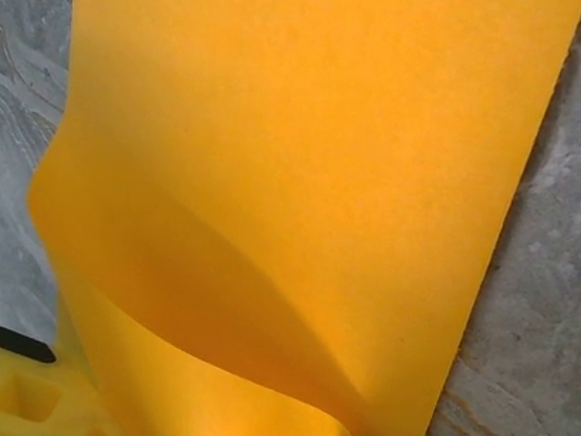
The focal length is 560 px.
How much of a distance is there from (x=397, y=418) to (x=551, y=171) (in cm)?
4.5

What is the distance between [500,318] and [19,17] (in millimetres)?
125

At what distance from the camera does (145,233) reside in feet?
0.37

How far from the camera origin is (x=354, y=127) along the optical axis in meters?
0.08

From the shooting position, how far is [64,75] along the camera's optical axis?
12.9 centimetres

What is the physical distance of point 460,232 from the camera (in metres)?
0.07

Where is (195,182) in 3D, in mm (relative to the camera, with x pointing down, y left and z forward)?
(-6, 17, 103)

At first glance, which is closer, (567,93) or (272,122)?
(567,93)

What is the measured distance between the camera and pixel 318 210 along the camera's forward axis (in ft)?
0.29

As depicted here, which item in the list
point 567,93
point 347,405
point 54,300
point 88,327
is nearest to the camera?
point 567,93

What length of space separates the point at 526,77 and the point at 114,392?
0.310ft

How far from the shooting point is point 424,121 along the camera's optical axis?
7.5 centimetres

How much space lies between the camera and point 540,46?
6.6 centimetres

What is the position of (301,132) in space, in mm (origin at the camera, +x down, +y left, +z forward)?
(-13, -2, 87)

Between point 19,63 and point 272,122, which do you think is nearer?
point 272,122

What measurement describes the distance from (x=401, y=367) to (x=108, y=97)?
0.08 m

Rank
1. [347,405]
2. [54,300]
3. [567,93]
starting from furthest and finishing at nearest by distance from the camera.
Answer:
[54,300]
[347,405]
[567,93]

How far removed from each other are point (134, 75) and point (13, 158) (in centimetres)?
5.8

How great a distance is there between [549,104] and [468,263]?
0.076 ft

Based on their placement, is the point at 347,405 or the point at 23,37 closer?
the point at 347,405

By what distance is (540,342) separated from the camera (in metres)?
0.07

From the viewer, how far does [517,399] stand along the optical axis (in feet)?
0.25

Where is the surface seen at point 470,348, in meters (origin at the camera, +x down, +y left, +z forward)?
(0.019, -0.027, 0.078)
